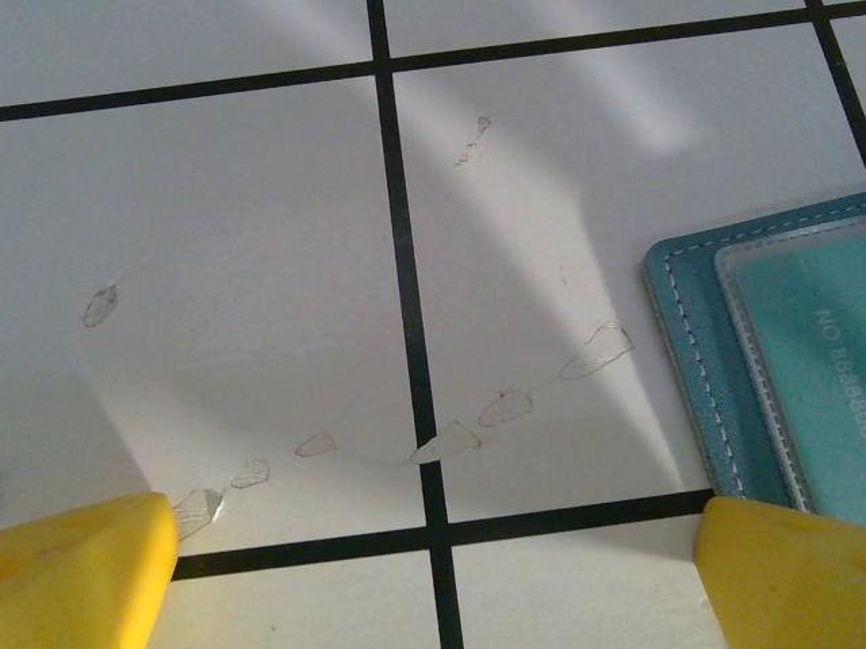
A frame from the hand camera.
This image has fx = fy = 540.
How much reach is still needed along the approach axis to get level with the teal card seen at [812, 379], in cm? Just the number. 1.4
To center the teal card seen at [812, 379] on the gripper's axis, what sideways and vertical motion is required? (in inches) 2.7 to the right and 0.8 up
